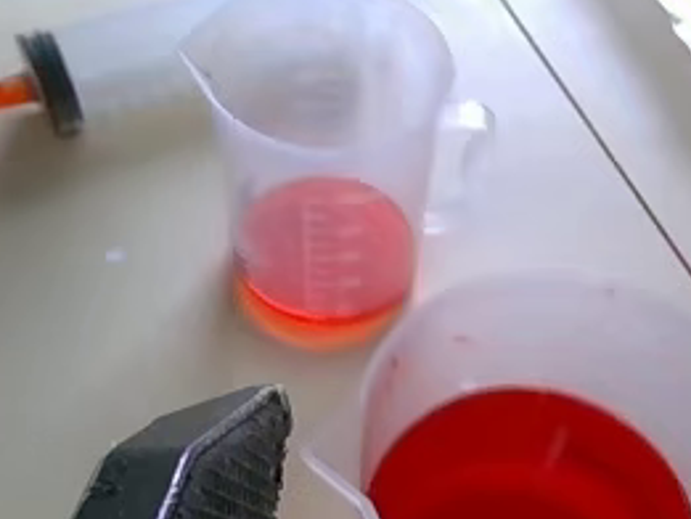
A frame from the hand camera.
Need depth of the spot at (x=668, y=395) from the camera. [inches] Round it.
Around 10 inches
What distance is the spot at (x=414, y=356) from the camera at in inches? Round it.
Around 10 inches
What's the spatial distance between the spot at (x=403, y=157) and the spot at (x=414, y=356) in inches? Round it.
Around 3 inches
